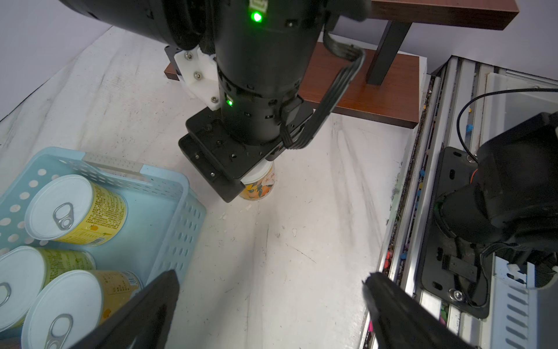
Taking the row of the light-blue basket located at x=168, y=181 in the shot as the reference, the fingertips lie below it.
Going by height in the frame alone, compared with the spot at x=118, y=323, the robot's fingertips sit higher.
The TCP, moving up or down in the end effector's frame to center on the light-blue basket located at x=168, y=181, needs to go 21 millimeters down.
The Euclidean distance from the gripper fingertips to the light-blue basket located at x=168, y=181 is 179 millimeters.
